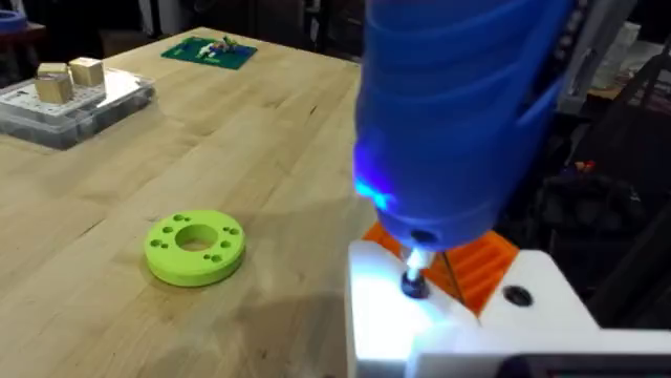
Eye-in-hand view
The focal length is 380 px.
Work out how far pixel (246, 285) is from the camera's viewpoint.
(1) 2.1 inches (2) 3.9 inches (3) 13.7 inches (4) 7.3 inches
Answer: (3)
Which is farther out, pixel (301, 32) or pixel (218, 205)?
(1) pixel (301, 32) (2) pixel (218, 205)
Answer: (1)
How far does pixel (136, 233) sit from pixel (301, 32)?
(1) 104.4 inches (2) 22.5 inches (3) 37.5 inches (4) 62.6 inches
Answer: (4)
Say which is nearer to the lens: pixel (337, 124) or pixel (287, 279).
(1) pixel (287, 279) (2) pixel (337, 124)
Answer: (1)
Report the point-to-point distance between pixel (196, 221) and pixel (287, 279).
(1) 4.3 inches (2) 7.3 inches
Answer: (1)
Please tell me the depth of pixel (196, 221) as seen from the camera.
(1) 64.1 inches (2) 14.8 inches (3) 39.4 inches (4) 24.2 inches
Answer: (2)
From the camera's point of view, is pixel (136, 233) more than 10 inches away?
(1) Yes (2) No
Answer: (1)
